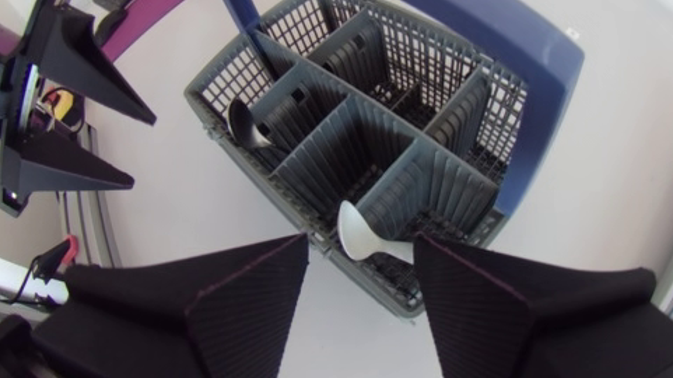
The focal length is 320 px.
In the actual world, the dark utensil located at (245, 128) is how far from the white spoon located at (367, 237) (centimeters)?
They're about 10.4 cm apart.
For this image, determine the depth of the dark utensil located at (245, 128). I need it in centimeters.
About 19.4 cm.
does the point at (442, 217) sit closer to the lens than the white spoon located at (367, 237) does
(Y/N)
N
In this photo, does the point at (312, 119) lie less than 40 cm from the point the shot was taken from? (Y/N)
Y
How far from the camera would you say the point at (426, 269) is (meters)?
The point at (426, 269) sits about 0.113 m away.
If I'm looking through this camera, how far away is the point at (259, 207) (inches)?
Close to 11.9 in.
